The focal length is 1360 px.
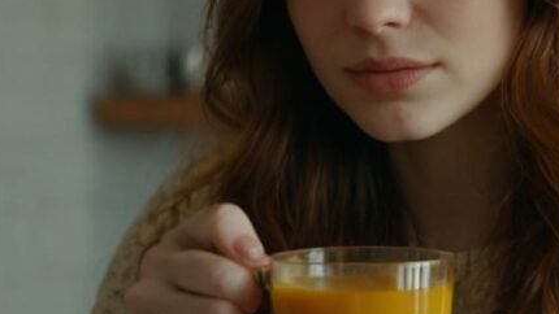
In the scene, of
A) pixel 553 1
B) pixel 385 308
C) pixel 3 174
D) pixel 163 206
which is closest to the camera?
pixel 385 308

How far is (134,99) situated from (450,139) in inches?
78.8

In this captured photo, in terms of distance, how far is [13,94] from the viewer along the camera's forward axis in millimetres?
3223

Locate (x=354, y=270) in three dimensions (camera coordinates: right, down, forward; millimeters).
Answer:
(53, 81, 974)

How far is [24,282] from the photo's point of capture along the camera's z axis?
3308mm

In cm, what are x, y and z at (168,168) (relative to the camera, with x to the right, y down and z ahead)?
(-30, 3, 370)

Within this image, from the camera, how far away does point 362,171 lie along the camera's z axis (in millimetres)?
1610

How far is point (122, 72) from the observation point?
360cm

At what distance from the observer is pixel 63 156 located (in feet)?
11.2

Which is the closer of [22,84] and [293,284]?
[293,284]

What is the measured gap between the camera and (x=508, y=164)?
152 cm

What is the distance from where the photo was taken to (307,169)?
5.21 feet

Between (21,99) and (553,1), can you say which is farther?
(21,99)

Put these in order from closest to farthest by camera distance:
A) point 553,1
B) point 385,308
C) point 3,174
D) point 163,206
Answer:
point 385,308
point 553,1
point 163,206
point 3,174

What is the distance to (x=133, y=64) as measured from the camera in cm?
356

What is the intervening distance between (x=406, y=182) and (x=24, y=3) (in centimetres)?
185

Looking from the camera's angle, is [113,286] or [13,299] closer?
[113,286]

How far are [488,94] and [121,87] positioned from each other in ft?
7.31

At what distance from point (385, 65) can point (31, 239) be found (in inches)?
84.7

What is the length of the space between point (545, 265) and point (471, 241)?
0.16 meters

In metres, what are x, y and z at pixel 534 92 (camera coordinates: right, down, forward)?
(0.26, -0.07, 1.40)

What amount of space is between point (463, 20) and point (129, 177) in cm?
241

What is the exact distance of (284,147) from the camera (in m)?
1.59
